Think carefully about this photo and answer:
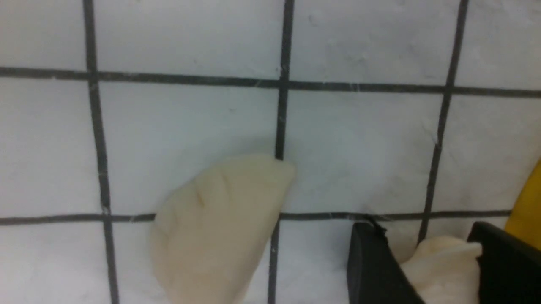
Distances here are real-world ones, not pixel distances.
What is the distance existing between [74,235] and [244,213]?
46 millimetres

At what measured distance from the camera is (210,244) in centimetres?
10.4

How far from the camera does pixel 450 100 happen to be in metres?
0.11

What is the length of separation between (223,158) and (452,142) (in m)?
0.07

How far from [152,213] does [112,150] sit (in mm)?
20

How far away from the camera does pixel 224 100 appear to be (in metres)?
0.10

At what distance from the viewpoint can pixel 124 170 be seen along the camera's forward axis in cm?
10.0

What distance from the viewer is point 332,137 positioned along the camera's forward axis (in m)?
0.10

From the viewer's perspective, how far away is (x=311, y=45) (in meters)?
0.10

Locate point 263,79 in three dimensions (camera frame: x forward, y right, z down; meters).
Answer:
(0.098, -0.002, -0.020)

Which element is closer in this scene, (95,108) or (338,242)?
(95,108)

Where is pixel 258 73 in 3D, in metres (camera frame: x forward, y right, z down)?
(0.097, -0.004, -0.021)

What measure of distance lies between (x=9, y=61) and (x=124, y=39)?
0.03 metres

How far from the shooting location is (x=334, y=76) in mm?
100

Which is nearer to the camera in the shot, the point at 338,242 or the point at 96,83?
the point at 96,83

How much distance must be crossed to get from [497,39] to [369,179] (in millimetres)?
51

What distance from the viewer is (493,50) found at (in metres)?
0.10

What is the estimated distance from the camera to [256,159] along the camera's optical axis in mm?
103

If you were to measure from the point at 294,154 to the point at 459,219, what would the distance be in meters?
0.06

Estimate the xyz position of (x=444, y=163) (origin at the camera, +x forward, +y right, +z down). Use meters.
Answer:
(0.113, 0.050, 0.002)
